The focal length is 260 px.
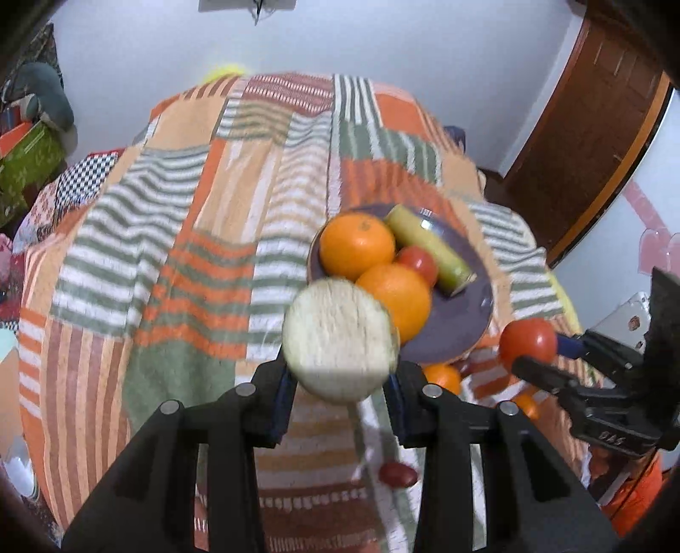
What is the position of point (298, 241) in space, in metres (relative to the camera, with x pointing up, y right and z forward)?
(0.031, -0.041, 0.247)

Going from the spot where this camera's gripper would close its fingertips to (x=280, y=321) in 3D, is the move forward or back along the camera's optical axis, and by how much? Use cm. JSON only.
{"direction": "forward", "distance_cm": 7.6}

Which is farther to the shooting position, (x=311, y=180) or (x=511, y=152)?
(x=511, y=152)

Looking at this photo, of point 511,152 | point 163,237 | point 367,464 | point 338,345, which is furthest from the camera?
point 511,152

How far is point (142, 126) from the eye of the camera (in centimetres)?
83.8

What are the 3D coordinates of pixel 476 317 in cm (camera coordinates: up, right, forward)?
(-4.2, 13.3, 23.2)

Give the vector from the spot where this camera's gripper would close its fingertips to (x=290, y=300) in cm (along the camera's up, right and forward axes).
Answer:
(1.3, -4.3, 8.5)

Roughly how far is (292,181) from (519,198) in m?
2.15

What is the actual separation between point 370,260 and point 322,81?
49.7 cm

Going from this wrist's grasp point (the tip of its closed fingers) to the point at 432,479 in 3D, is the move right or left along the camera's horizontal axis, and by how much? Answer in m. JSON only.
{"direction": "right", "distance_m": 0.022}

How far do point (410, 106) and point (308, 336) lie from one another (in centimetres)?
63.6

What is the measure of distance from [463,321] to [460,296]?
32 millimetres

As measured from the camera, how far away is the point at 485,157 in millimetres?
1701

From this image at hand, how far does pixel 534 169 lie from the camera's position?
1508mm

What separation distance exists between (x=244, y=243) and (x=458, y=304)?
0.23 meters

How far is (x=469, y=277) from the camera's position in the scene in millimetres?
234

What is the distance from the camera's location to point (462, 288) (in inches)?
9.52

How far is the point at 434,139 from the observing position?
0.49 metres

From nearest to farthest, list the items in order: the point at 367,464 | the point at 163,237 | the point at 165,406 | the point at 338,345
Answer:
the point at 165,406 < the point at 338,345 < the point at 367,464 < the point at 163,237

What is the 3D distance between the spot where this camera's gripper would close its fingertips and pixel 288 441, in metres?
0.09

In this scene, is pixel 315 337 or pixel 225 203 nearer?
pixel 315 337

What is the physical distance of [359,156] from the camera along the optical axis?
1.226 feet

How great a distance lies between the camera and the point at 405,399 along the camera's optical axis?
76mm

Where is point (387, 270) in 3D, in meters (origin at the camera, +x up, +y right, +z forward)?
(0.003, 0.034, 0.190)

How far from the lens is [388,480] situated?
0.13 m

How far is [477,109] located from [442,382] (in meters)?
1.84
